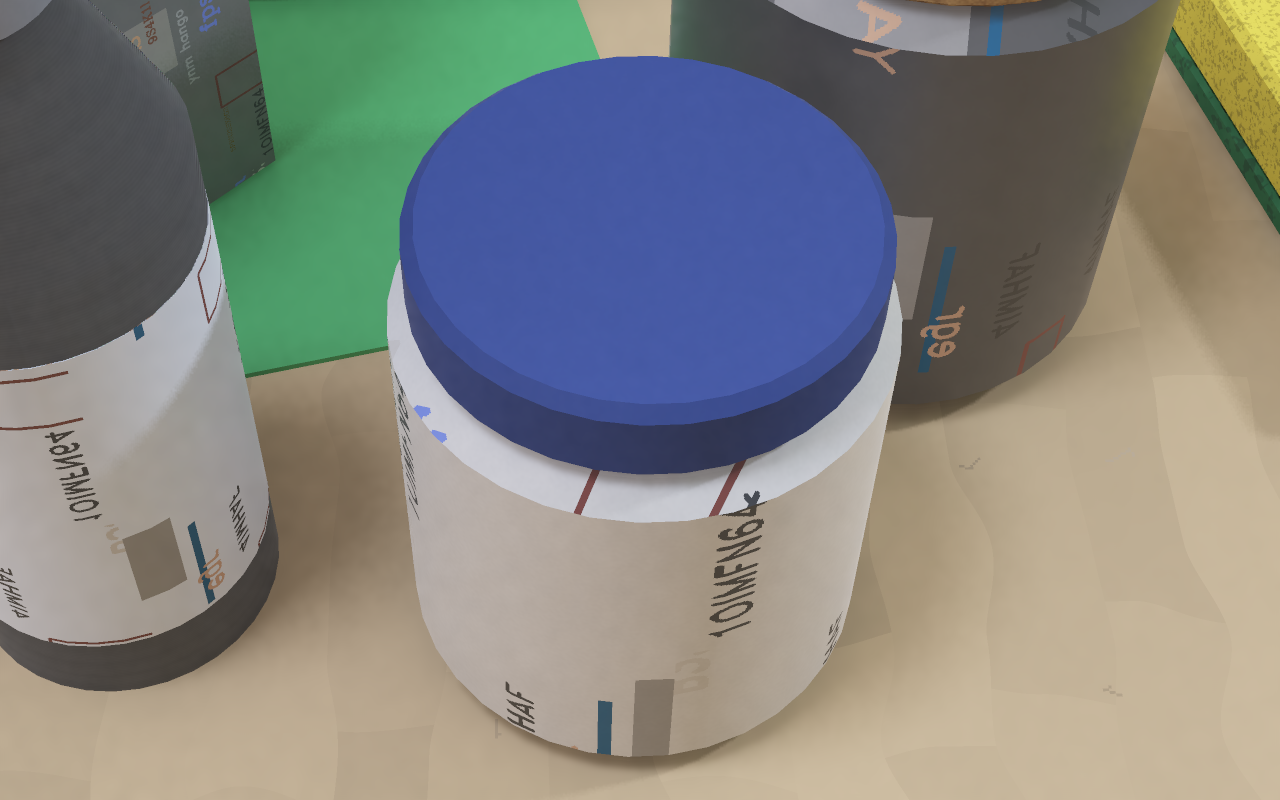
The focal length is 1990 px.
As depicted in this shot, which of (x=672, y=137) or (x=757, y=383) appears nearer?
(x=757, y=383)

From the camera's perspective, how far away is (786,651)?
1.036 feet

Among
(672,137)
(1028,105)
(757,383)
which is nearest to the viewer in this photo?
(757,383)

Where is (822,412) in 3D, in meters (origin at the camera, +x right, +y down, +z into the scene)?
(0.025, 0.002, 0.274)

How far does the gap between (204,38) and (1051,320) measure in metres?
0.167

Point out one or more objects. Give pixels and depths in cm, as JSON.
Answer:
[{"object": "jar", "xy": [641, 397], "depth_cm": 26.1}]

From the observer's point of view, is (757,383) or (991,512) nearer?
(757,383)

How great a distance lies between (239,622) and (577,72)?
0.376ft

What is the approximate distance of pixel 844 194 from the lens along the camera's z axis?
28.4cm

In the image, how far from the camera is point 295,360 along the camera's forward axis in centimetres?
38.1

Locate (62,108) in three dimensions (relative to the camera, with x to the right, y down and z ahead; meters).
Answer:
(-0.073, -0.037, 0.253)

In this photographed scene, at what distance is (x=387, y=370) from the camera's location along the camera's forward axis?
382 millimetres

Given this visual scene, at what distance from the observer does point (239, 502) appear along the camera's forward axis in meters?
0.324

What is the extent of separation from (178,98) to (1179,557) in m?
0.195

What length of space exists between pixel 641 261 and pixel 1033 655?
0.118 meters

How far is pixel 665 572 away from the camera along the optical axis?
0.928 feet

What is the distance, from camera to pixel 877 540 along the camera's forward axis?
14.21 inches

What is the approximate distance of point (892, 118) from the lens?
31.4 centimetres
